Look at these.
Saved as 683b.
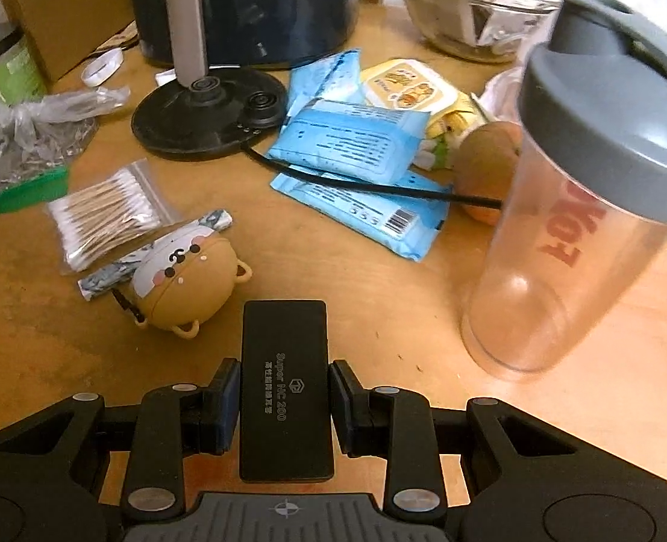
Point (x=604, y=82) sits 13 cm from the camera.
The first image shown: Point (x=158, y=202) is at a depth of 33 cm.
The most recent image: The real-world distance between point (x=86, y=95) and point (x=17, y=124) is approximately 8 cm.
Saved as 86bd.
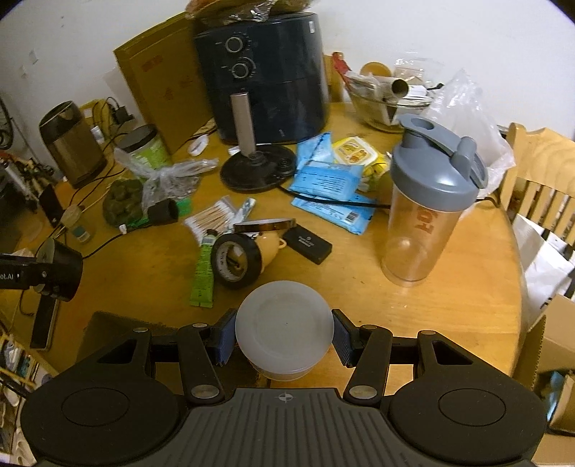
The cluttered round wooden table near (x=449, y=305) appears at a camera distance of 31 cm.
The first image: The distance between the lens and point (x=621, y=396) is 25 cm.
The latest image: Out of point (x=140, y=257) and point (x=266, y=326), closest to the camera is point (x=266, y=326).
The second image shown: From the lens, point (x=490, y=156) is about 34 cm away.
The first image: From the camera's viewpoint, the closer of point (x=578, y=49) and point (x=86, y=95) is point (x=578, y=49).
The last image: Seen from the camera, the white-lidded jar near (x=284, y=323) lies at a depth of 12 cm.
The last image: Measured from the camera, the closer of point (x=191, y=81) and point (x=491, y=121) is point (x=491, y=121).
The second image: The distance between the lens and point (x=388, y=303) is 33 cm.
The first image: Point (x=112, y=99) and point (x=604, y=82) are 40 cm apart.
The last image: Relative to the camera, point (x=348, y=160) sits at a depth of 46 cm.
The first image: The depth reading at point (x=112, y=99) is 37 cm.
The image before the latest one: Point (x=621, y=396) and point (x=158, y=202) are 36 cm apart.
